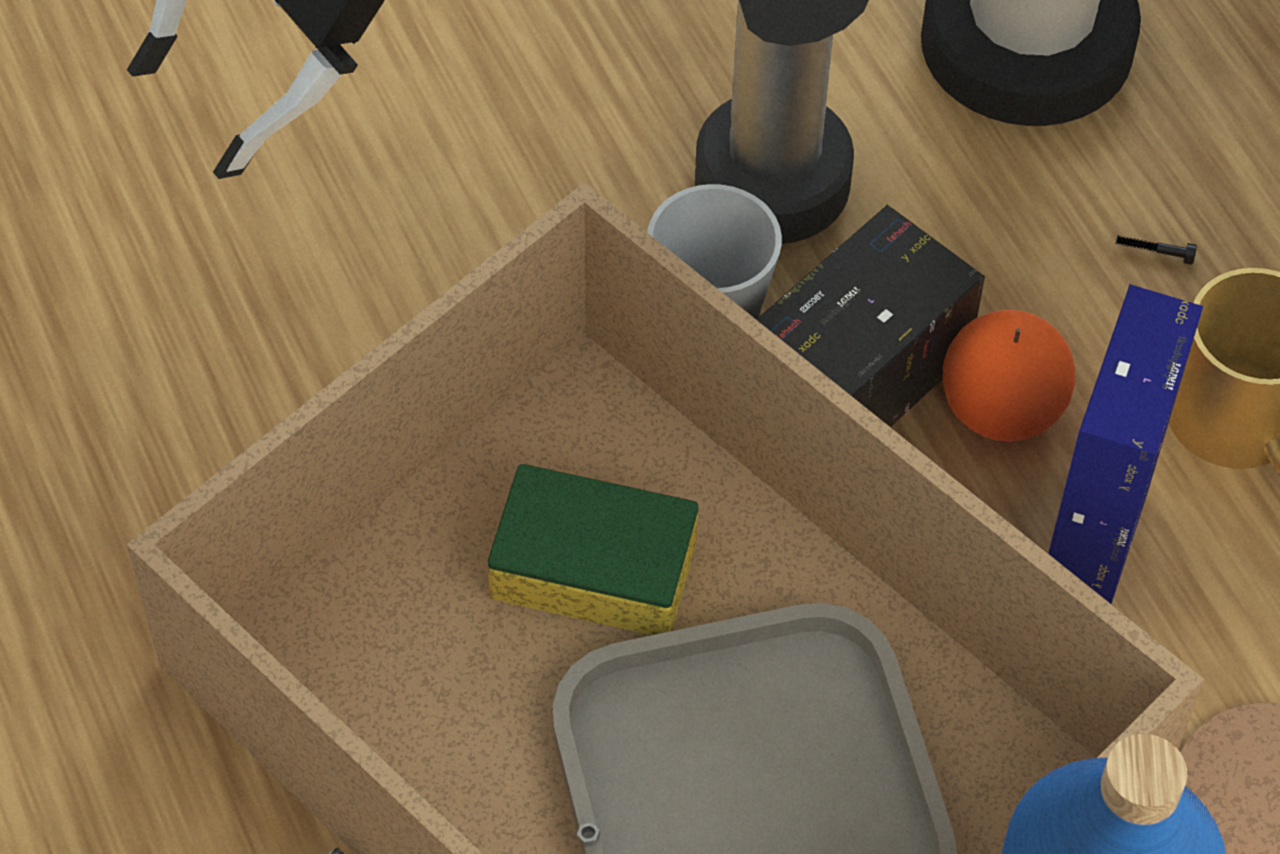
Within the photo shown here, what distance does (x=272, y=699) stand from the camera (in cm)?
134.5

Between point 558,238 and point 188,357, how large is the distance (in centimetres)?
22.6

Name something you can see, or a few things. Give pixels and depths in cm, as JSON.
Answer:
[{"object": "box", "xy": [1122, 436], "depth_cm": 134.3}, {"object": "nut", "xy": [585, 829], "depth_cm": 139.4}]

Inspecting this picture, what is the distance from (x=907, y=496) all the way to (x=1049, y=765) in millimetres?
152

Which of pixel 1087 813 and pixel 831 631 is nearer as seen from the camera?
pixel 1087 813

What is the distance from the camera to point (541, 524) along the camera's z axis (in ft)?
4.805

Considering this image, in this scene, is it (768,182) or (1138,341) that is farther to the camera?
(768,182)

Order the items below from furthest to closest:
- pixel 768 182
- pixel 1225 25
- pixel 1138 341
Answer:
pixel 1225 25
pixel 768 182
pixel 1138 341

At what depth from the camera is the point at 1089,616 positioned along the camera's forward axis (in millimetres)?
1355

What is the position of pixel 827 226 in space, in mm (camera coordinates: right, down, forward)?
(103, -110, 1611)

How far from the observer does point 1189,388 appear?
1507 mm

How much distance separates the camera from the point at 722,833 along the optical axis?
1412 mm

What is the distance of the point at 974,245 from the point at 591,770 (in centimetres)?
38.4

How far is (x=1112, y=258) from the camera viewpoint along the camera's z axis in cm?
160.7

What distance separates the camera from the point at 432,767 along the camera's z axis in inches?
56.42

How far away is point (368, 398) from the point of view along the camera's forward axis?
4.701ft

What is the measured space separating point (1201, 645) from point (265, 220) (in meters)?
0.556

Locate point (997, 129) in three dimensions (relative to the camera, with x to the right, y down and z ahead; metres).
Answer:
(0.202, -0.168, 1.655)
